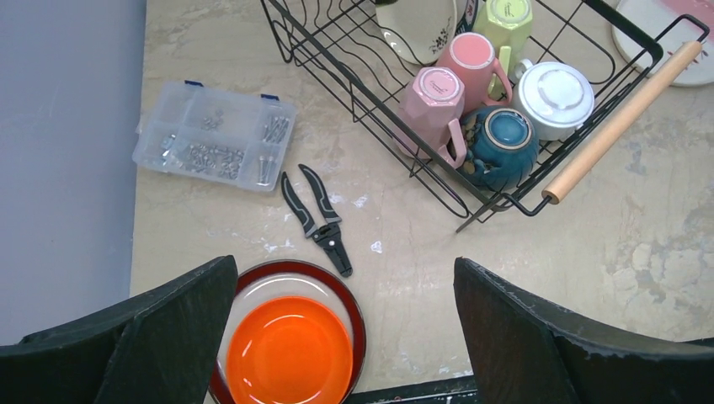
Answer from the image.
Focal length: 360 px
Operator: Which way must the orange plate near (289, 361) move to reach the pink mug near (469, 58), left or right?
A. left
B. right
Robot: B
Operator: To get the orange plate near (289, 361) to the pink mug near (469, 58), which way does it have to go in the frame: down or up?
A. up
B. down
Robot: A
